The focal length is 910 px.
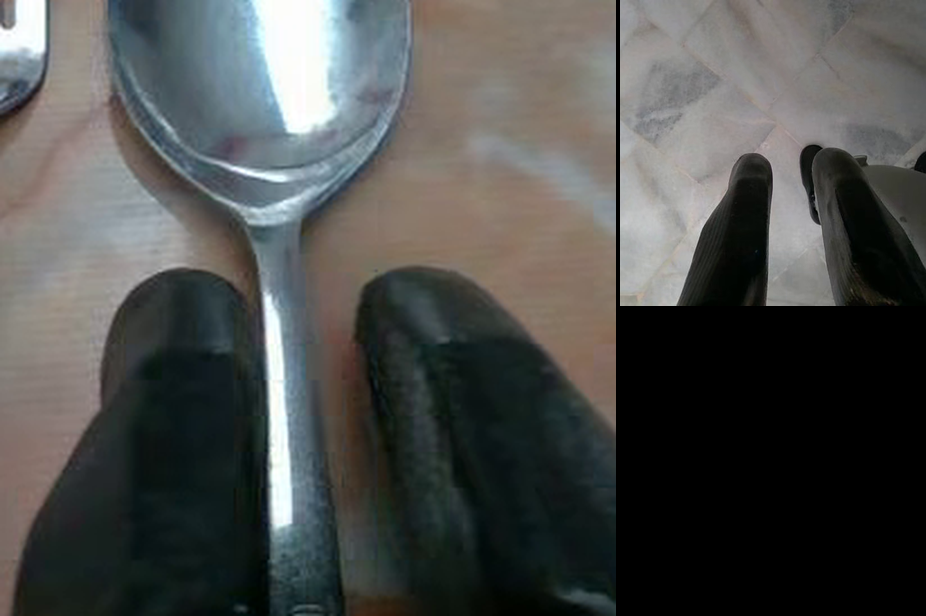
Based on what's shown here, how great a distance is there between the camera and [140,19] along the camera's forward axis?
0.421 feet

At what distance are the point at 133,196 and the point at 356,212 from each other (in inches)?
1.15

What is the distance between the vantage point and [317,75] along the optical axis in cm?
12.6

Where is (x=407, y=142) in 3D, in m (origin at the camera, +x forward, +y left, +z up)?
(0.126, -0.013, 0.022)

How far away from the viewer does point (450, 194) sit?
124 millimetres

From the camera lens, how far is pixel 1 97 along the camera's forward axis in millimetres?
119

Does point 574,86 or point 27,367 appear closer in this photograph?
point 27,367

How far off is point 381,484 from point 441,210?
0.127 ft

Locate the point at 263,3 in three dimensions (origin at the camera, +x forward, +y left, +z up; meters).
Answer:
(0.127, 0.006, 0.043)

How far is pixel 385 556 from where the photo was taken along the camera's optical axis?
95mm

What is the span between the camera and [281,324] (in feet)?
0.367

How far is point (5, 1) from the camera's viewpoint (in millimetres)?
130

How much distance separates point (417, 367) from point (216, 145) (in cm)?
5.1

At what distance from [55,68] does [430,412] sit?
0.257 feet

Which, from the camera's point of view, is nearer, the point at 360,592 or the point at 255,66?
the point at 360,592

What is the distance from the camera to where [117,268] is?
0.367 ft

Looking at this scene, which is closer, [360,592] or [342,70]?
[360,592]

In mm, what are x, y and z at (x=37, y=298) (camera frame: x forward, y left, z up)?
(109, 34, 1)

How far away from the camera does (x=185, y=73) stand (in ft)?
0.411

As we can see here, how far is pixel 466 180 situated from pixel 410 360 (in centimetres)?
4.5
